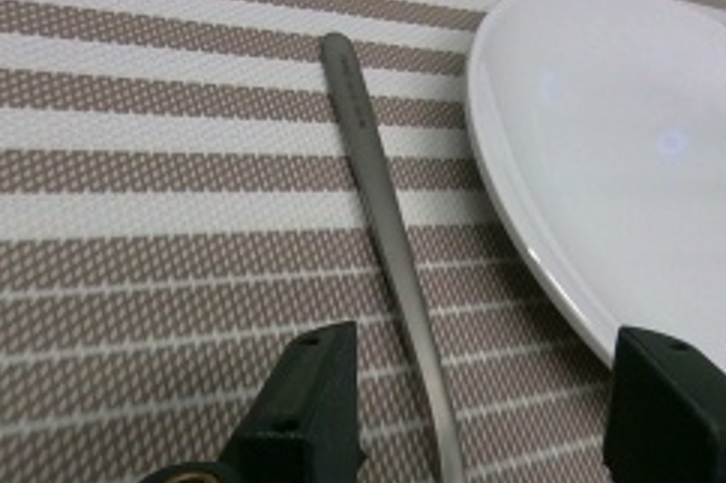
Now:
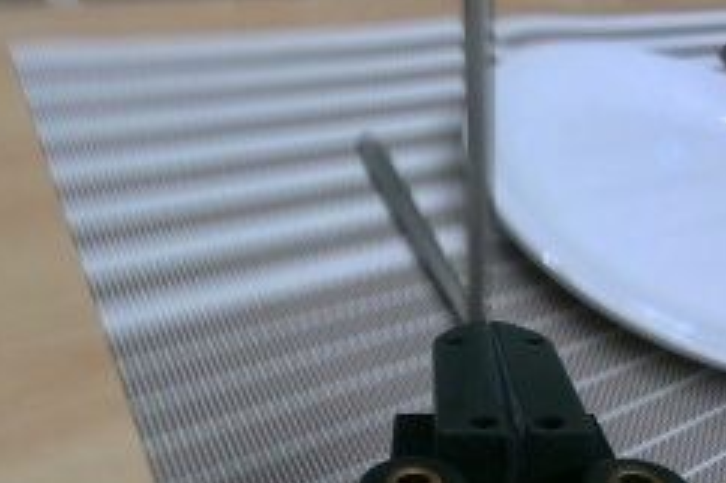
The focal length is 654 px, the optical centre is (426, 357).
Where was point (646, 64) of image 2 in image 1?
[710, 35]
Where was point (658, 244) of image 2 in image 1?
[684, 272]
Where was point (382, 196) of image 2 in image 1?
[338, 120]
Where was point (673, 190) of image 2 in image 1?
[712, 204]
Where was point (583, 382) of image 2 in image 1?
[555, 451]
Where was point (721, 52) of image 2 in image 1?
out of view
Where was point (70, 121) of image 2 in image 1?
out of view
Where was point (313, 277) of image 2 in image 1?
[207, 219]
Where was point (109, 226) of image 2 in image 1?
out of view
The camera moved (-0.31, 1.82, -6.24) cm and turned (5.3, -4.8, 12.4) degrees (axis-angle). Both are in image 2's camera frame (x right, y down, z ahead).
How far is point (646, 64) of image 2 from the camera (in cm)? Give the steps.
Same point in image 1: (710, 35)
Lens distortion: small
With the camera's turn undone = (710, 35) rotated by (-5.3, 4.8, -12.4) degrees = (693, 39)
Shift in x = 693 - 646 = 47 px
Pixels from centre = 693 - 426 = 267 px
Depth = (focal length * move right - pixels from centre * move ahead) / shift = (654 * (-0.31) - 267 * (-6.24)) / 47 = (-202.74 - (-1666.08)) / 47 = 1463.34 / 47 = 31.1 cm
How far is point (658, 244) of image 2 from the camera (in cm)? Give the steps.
Same point in image 1: (684, 272)
Lens distortion: small
With the camera's turn undone = (684, 272) rotated by (-5.3, 4.8, -12.4) degrees = (727, 270)
Shift in x = 727 - 658 = 69 px
Pixels from centre = 727 - 426 = 301 px
Depth = (focal length * move right - pixels from centre * move ahead) / shift = (654 * (-0.31) - 301 * (-6.24)) / 69 = (-202.74 - (-1878.24)) / 69 = 1675.5 / 69 = 24.3 cm
